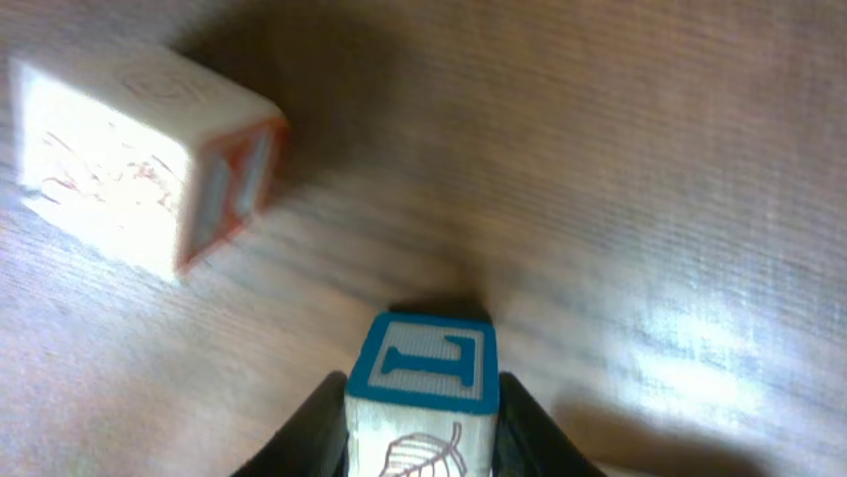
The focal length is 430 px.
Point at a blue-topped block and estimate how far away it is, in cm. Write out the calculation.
Position in the image: (425, 366)
Edge pixels: (362, 353), (497, 371)
Apparent size = √((497 − 362)² + (371 − 353)²) = 136 px
Real size ≈ 2.8 cm
Distance = focal length × real size ÷ apparent size = 430 × 2.8 ÷ 136 = 8.9 cm
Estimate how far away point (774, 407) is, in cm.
9.9
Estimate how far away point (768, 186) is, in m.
0.08
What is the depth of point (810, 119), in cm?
7.5
